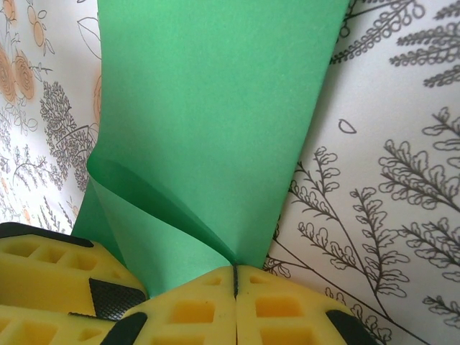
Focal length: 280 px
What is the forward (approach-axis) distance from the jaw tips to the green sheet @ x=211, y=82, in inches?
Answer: 0.5 in
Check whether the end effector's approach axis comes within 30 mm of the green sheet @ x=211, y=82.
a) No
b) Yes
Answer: a) No
